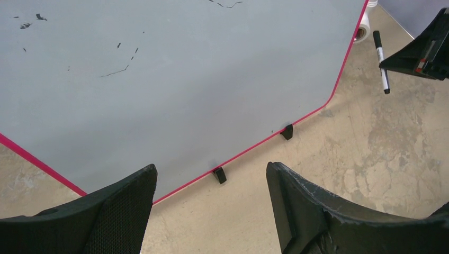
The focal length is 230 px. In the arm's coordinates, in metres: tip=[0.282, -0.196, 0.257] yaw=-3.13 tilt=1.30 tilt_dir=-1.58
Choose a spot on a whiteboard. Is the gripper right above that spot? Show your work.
Whiteboard: at (158, 82)
Going straight down, the gripper lands at: (210, 211)
Gap right in the picture ≈ -0.057 m
Gap up in the picture ≈ 0.096 m
Picture right, in the arm's axes = (cos(yaw), sin(yaw)) = (cos(-3.13), sin(-3.13)) = (-1.000, -0.012)
Picture up, in the arm's axes = (-sin(yaw), cos(yaw)) = (0.012, -1.000)
Move = gap right × picture right + gap up × picture up = -0.057 × (-1.000, -0.012) + 0.096 × (0.012, -1.000) = (0.058, -0.095) m
Target = tip + move = (0.282, -0.196) + (0.058, -0.095) = (0.340, -0.291) m
Distance to move = √(0.058² + (-0.095)²) = 0.111 m
Lined up (within 0.02 m)? 0.111 ≥ 0.02, so no
